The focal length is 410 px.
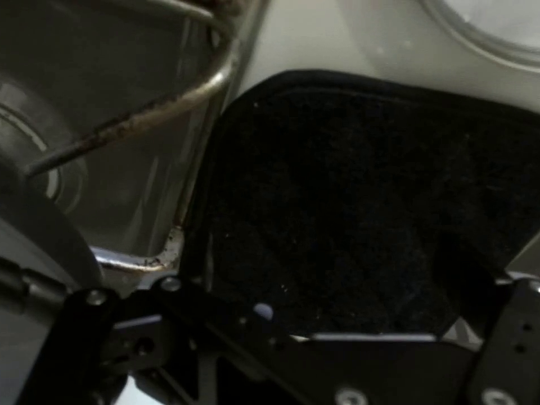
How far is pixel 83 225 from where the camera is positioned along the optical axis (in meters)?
0.237

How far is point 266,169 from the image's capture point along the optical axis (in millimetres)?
178

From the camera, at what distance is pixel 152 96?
0.605ft

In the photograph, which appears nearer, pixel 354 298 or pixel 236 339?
pixel 236 339

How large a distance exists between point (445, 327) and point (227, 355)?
0.212 meters

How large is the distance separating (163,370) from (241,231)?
0.320ft

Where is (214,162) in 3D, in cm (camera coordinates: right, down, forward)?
(-2.4, -1.7, 17.5)

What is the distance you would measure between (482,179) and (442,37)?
0.068m

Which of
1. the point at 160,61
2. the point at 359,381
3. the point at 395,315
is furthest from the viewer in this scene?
the point at 395,315

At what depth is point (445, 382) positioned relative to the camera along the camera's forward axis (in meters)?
0.086

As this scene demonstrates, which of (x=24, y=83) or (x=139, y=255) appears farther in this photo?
(x=139, y=255)

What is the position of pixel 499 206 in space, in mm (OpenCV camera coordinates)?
(107, 2, 200)

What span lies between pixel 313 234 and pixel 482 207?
8.0cm

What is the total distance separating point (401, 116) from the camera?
0.547 ft

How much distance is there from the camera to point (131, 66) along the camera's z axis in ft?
0.574

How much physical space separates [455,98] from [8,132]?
0.197 m

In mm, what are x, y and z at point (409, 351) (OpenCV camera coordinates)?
(31, 34, 95)

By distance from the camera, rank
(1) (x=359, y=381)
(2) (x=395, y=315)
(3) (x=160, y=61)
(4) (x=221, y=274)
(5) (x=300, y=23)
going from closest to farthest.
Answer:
1. (1) (x=359, y=381)
2. (5) (x=300, y=23)
3. (3) (x=160, y=61)
4. (4) (x=221, y=274)
5. (2) (x=395, y=315)

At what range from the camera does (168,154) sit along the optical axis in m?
0.199

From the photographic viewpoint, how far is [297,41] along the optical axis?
0.511 feet

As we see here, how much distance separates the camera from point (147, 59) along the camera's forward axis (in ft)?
0.565

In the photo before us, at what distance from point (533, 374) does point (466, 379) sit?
12 millimetres

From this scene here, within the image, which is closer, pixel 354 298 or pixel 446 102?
pixel 446 102
